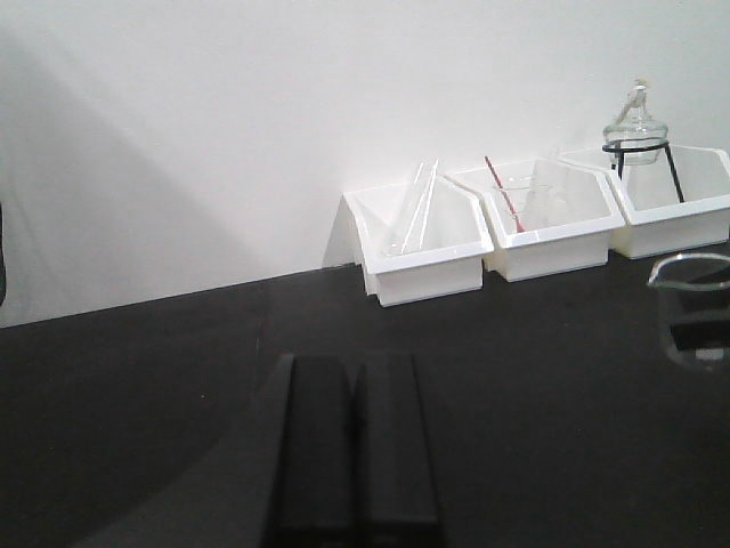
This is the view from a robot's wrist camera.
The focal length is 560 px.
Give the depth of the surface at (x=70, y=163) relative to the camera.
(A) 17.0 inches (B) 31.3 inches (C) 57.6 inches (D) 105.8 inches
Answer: (B)
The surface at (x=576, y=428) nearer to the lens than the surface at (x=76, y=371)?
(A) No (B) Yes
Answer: (B)
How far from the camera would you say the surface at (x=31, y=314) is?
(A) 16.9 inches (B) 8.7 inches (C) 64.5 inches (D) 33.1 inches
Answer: (D)
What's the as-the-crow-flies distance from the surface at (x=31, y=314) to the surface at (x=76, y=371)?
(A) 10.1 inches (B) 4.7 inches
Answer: (A)
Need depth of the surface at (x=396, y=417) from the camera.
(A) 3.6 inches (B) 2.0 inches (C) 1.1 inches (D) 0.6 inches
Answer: (A)
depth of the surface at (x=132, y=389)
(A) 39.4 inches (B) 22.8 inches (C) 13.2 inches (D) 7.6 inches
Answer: (B)
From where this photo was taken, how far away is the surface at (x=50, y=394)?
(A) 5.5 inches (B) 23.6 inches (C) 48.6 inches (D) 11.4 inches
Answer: (B)
